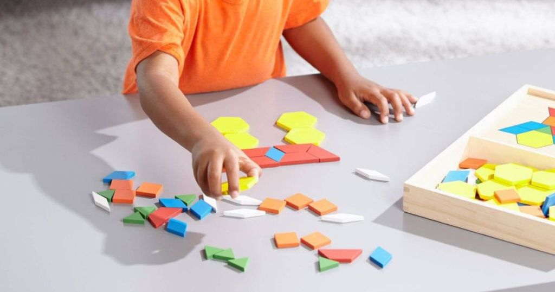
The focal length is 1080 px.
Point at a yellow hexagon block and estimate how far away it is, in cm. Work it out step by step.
Location: (296, 120)
Endpoints: (276, 121), (317, 119)
Size in pixels = √((317 - 276)² + (121 - 119)²) = 41 px
Real size ≈ 5.6 cm
Distance = focal length × real size / size in pixels = 1080 × 5.6 / 41 = 147.5 cm
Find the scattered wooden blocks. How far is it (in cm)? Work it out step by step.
Location: (341, 254)
Endpoints: (318, 253), (361, 253)
Size in pixels = 361 - 318 = 43 px
Real size ≈ 4.6 cm
Distance = focal length × real size / size in pixels = 1080 × 4.6 / 43 = 115.5 cm
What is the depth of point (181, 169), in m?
1.343
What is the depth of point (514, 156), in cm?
134.1
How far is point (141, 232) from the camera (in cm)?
121.2
